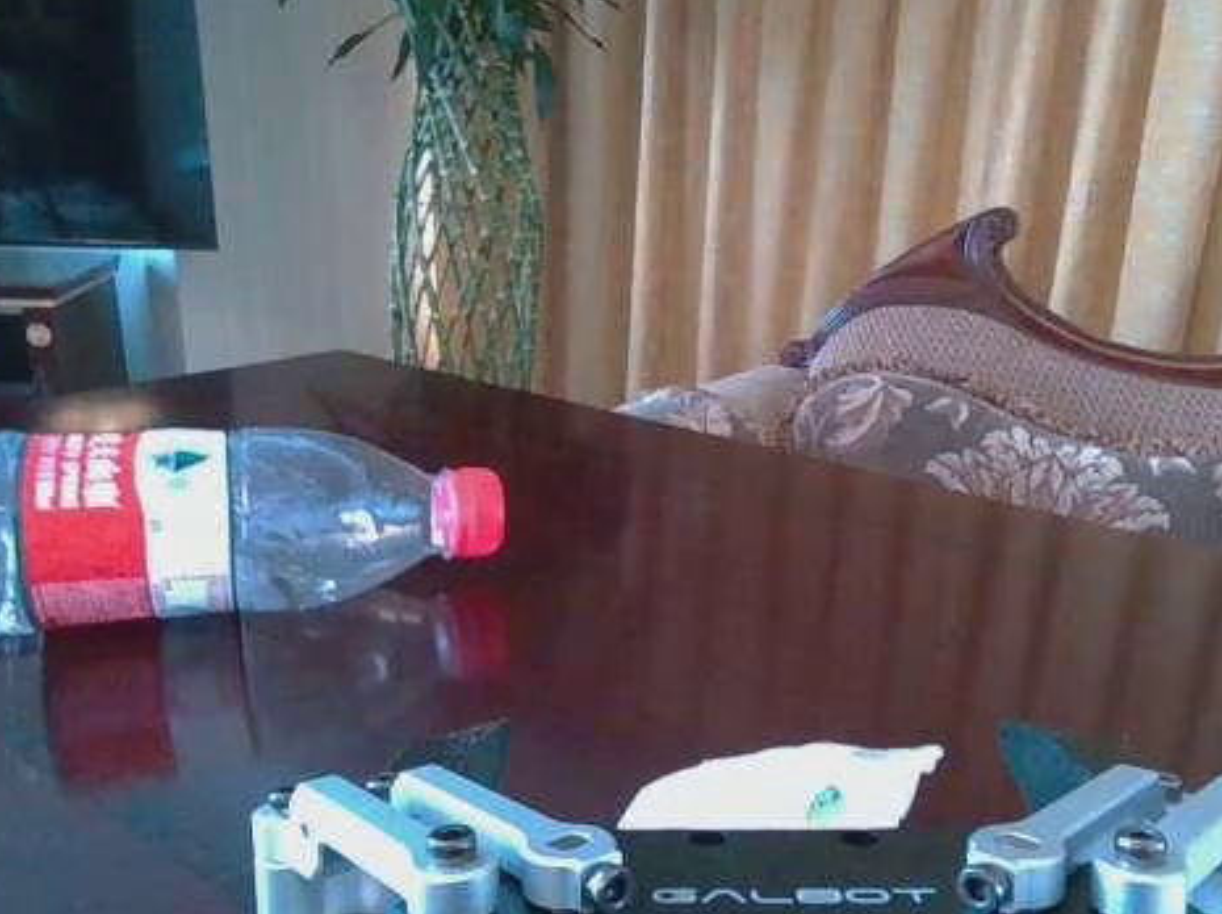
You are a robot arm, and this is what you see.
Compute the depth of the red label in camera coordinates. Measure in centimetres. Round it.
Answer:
Somewhere near 30 centimeters.
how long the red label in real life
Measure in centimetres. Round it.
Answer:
It comes to about 6 centimeters.
